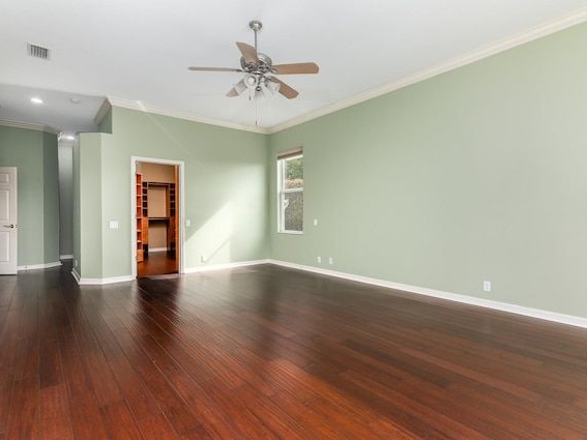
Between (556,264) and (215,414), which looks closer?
(215,414)

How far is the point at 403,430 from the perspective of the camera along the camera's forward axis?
1674 mm

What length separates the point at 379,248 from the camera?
5.03 m

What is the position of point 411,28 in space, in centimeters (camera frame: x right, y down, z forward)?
(129, -210, 335)

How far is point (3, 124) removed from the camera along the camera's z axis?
21.2 feet

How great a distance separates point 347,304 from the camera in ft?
13.2

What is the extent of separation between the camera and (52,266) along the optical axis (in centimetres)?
708

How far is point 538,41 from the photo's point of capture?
11.1ft

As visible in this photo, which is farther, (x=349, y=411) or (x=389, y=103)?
(x=389, y=103)

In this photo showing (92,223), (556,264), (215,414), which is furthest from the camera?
(92,223)

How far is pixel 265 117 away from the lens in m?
6.49

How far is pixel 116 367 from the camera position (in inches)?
94.6

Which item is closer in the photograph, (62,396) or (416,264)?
(62,396)

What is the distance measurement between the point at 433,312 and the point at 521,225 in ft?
4.68

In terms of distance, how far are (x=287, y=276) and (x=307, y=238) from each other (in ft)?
3.34

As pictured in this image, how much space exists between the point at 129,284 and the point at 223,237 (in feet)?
6.70

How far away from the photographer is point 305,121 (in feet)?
21.1

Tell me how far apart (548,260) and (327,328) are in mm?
2552

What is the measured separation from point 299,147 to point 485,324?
4690 mm

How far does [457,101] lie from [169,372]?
4.49 meters

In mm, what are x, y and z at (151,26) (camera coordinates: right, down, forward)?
(-1504, -2058, 3271)

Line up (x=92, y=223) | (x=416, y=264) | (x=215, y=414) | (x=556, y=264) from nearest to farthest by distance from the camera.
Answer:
(x=215, y=414), (x=556, y=264), (x=416, y=264), (x=92, y=223)

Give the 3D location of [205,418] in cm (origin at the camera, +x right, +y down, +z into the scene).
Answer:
(-51, 115, 179)
